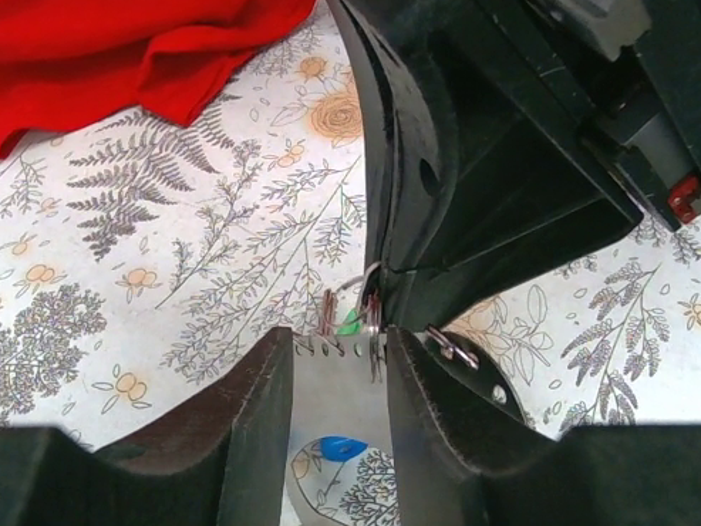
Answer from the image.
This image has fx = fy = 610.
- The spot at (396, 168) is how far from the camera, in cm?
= 13.4
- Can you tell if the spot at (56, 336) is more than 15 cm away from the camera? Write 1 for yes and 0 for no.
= 1
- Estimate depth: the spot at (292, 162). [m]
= 0.353
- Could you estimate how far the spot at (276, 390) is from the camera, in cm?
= 10.9
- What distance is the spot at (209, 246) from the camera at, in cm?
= 32.4
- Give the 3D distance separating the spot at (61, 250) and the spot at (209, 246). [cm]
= 8.6
